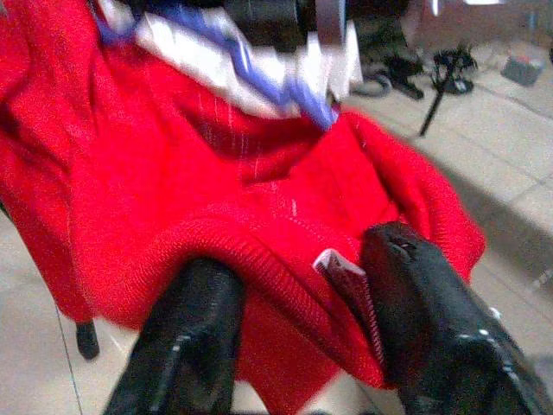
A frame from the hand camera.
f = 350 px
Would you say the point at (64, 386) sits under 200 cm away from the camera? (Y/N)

Y.

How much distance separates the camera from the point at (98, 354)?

79.5 cm.

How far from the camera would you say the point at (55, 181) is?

17.8 cm.

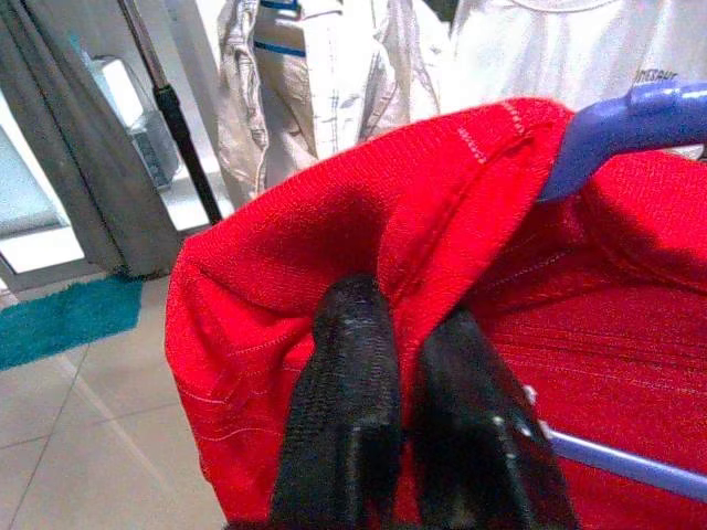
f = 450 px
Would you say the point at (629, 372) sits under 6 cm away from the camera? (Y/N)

N.

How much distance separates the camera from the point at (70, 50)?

103.1 cm.

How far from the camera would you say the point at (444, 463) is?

6.2 cm.

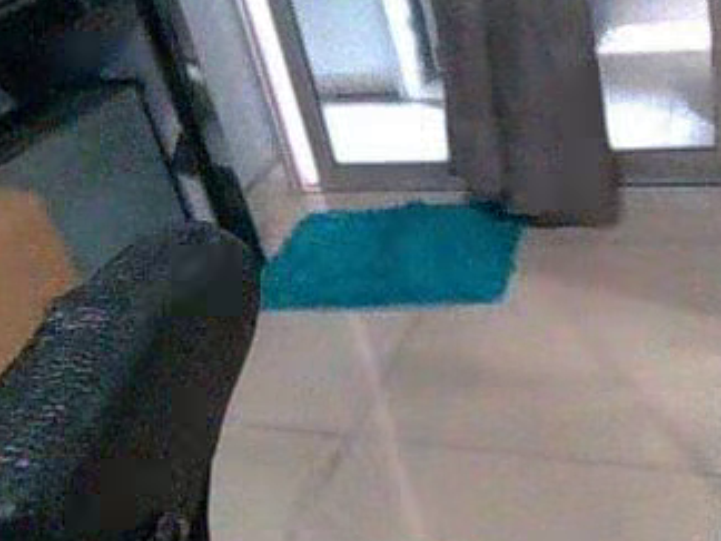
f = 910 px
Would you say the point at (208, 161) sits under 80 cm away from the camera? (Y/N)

N.

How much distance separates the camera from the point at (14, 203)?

123.0 cm.

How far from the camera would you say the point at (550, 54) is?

131.6 cm.

